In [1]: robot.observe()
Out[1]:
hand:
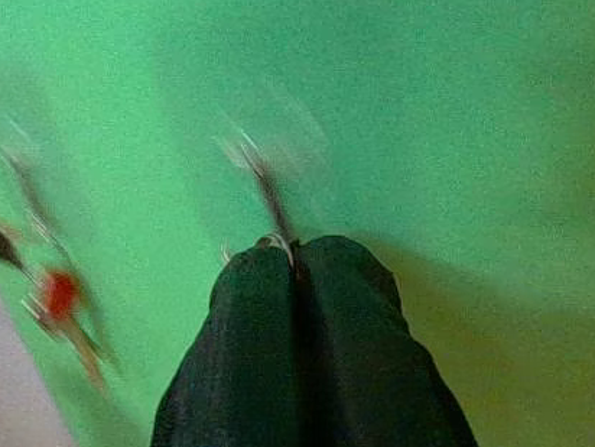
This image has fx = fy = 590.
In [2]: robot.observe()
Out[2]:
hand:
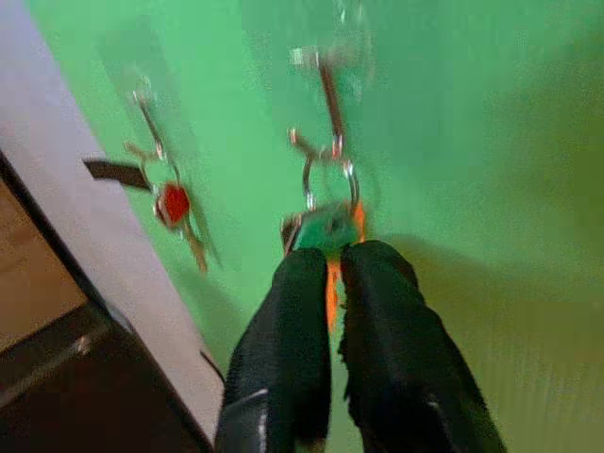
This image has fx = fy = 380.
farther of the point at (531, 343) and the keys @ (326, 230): keys @ (326, 230)
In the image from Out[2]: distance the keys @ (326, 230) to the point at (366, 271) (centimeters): 2.4
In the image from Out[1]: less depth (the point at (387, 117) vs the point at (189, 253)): point at (387, 117)
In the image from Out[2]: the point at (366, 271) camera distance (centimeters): 8.7
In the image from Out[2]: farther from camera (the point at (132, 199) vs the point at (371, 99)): point at (132, 199)
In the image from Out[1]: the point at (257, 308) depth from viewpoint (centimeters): 7.9
